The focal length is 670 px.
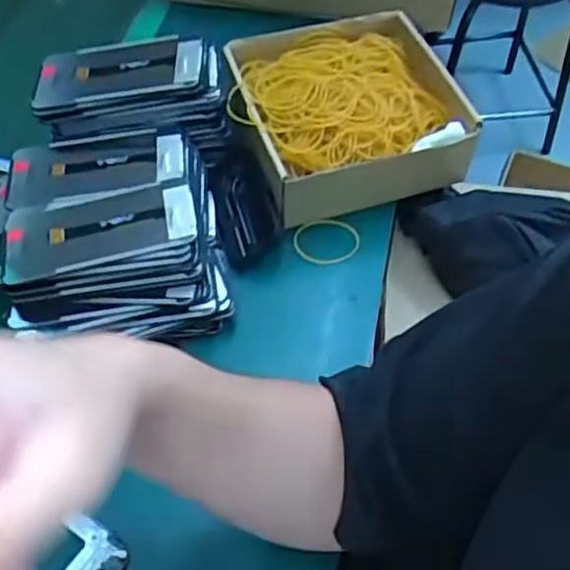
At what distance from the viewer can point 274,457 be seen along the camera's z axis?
0.340 metres

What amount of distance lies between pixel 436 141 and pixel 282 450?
367mm

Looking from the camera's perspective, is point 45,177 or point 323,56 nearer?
point 45,177

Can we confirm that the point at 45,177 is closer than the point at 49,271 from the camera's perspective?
No

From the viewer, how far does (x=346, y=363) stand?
0.568 meters

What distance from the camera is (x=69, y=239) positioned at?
1.740 ft

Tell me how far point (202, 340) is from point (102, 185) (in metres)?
0.157

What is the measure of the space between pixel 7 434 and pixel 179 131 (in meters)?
0.468

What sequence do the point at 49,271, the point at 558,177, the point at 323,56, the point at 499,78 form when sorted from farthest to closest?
the point at 499,78
the point at 558,177
the point at 323,56
the point at 49,271

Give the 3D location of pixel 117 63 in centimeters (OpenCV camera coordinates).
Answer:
(-15.5, -20.5, 62.4)

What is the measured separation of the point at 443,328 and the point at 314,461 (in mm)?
101

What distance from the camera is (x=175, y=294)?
531mm

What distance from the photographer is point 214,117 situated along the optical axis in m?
0.615

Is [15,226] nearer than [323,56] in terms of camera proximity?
Yes

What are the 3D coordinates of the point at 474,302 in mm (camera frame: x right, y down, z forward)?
(102, 9, 368)

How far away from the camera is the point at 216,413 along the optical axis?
11.96 inches

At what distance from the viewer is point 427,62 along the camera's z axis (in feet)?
2.289

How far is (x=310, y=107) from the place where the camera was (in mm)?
617

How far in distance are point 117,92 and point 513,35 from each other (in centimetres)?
172.8

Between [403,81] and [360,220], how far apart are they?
0.145m

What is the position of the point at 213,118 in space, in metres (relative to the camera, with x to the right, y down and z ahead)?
(-0.066, -0.151, 0.615)

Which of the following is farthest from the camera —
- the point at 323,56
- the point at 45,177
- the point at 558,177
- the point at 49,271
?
the point at 558,177

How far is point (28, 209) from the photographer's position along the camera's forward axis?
0.552m
